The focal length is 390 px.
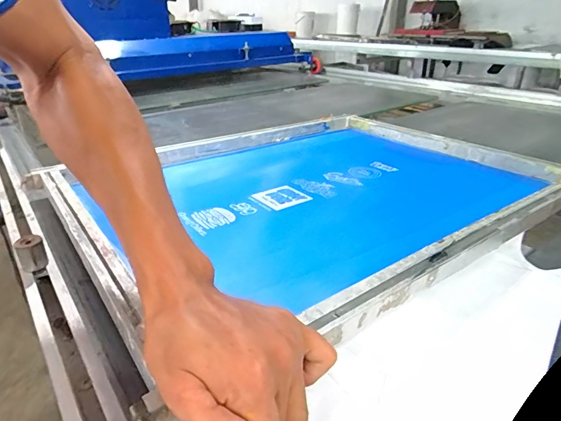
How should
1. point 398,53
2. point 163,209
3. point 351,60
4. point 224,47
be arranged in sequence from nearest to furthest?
point 163,209 → point 224,47 → point 398,53 → point 351,60

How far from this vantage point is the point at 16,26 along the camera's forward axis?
0.805 feet

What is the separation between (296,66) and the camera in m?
1.647

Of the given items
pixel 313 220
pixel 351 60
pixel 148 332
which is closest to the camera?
pixel 148 332

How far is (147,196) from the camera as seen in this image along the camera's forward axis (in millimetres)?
279

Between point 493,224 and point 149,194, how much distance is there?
367 millimetres

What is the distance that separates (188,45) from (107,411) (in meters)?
1.345

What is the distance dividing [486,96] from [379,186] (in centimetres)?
75.9

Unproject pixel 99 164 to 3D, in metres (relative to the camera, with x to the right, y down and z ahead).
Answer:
(-0.142, -0.036, 0.291)

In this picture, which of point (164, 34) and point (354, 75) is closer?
point (164, 34)

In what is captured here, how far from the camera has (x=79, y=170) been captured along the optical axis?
0.986ft

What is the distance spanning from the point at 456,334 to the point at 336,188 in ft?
0.921

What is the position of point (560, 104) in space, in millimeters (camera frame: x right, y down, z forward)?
(723, -277, 1049)

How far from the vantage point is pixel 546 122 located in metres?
0.935

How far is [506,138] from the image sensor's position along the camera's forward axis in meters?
0.945

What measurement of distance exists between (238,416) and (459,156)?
2.139 ft

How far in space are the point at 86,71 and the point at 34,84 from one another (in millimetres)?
50

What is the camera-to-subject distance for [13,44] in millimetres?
258

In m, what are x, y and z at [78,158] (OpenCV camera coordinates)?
(-0.162, -0.042, 0.297)

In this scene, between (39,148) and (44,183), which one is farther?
(39,148)

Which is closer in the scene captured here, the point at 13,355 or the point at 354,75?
the point at 13,355

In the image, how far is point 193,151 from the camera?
68.5 centimetres

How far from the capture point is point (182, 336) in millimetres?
220
